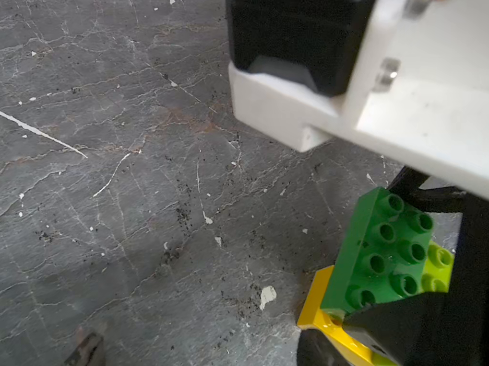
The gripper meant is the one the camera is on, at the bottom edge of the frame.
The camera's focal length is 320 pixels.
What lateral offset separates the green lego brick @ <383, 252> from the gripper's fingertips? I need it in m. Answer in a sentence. The sideways correction needed to align the end effector with the green lego brick @ <383, 252> is 0.086 m right.
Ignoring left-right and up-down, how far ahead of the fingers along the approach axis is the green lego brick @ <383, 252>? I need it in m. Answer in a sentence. The forward distance from the fingertips along the tool axis to the green lego brick @ <383, 252> is 0.060 m.
